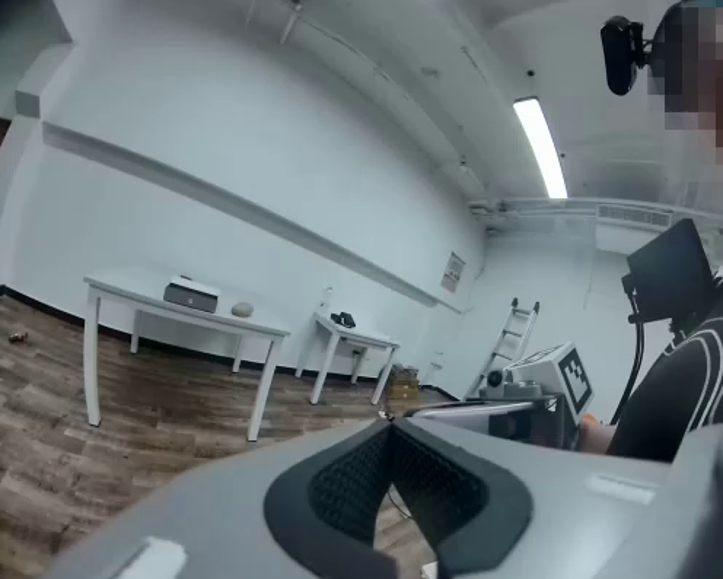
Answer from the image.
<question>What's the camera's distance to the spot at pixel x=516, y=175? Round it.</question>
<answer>2.3 meters</answer>
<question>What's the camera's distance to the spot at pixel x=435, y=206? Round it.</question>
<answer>2.8 meters</answer>
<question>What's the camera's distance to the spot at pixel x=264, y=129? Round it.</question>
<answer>1.7 meters</answer>
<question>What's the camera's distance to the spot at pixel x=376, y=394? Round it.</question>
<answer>2.2 meters</answer>
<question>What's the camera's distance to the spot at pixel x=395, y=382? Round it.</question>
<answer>2.7 meters</answer>
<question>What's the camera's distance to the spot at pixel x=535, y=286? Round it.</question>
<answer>2.7 meters</answer>
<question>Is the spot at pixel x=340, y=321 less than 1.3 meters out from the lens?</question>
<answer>No</answer>
